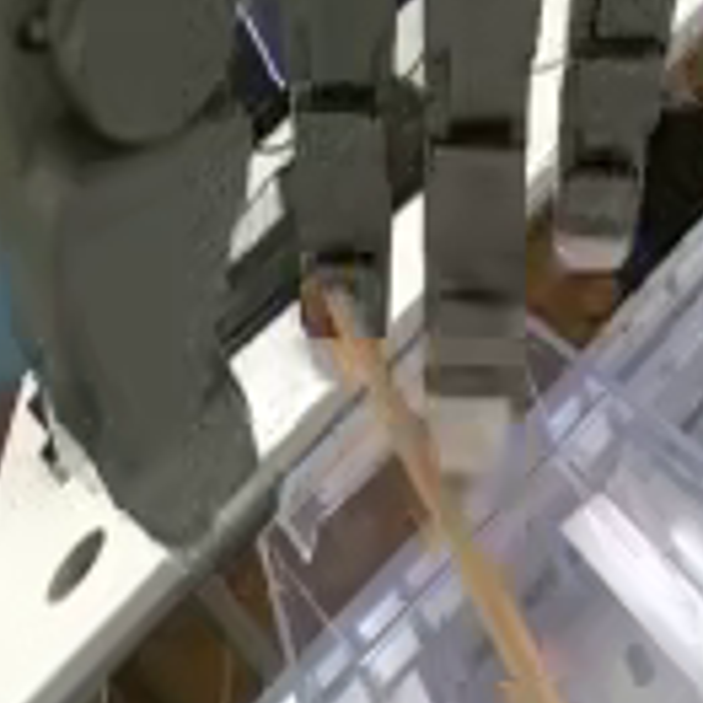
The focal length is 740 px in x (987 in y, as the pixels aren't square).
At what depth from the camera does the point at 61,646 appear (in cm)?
58.2

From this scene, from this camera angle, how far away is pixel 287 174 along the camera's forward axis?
0.984m

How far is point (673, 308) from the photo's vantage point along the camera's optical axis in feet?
0.944

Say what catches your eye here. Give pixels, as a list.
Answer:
- thin wooden chopstick (491, 603)

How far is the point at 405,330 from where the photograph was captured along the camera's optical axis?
0.583m

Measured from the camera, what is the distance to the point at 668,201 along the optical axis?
92.8 cm

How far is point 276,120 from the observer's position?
2.979 feet

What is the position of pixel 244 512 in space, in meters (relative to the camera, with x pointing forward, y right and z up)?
(0.583, -0.081, -0.093)

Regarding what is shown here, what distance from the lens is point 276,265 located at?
78.7 cm

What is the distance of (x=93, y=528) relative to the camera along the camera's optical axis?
680 millimetres

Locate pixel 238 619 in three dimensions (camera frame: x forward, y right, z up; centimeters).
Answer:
(156.7, -22.8, -41.8)
